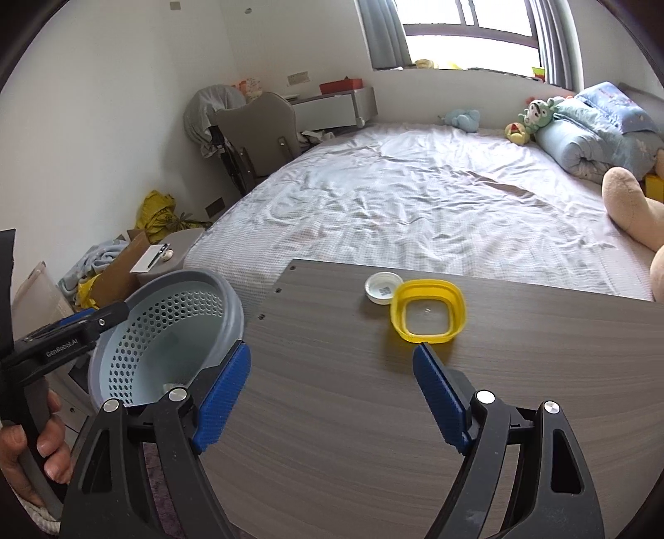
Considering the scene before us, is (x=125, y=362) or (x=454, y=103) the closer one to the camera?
(x=125, y=362)

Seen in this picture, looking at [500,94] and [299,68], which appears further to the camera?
[299,68]

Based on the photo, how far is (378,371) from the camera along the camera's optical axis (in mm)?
209

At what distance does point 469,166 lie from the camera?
72.7cm

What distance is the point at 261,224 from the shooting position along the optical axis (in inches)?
26.17

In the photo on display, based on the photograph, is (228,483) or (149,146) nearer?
(228,483)

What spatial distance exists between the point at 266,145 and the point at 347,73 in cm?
79.8

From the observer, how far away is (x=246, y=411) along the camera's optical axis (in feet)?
0.657

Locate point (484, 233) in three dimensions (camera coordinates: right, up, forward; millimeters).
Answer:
(315, 91, 455)

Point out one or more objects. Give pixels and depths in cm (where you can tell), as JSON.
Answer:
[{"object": "yellow lid", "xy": [427, 310], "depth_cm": 24.3}, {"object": "bed", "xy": [415, 199], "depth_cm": 60.7}, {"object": "bin", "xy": [233, 307], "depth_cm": 27.5}, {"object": "rolled quilt", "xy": [589, 137]}, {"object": "white cap", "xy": [383, 286], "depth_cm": 27.9}]

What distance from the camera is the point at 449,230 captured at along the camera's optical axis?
0.488m

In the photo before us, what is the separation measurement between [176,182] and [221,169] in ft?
1.208

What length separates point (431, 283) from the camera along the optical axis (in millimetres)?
250

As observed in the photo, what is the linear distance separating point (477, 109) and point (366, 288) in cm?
159.9

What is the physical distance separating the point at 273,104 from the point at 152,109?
796 mm

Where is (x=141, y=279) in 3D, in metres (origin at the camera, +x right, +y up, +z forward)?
(-0.725, -0.005, 0.773)

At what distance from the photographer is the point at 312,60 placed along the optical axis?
1277 millimetres

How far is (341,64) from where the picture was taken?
4.113ft
